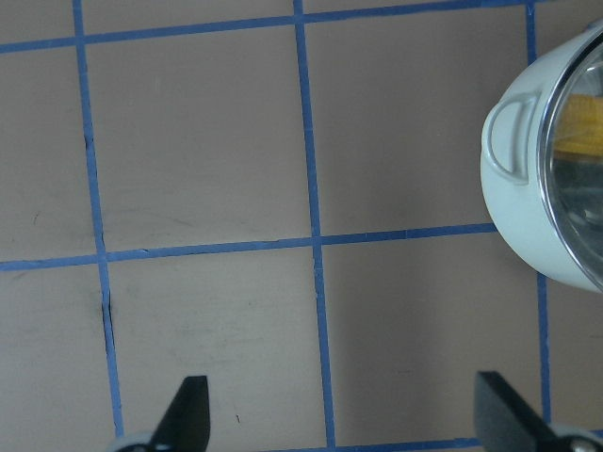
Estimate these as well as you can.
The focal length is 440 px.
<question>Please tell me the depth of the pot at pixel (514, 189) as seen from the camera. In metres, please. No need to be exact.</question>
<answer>~0.37 m</answer>
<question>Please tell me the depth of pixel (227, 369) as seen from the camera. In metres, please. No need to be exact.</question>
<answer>~0.49 m</answer>
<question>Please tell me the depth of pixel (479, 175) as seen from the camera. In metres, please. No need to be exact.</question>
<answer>~0.47 m</answer>
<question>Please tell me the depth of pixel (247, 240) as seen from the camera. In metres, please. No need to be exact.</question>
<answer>~0.48 m</answer>
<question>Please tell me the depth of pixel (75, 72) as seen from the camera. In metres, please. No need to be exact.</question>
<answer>~0.47 m</answer>
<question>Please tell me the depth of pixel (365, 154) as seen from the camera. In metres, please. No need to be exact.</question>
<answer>~0.47 m</answer>
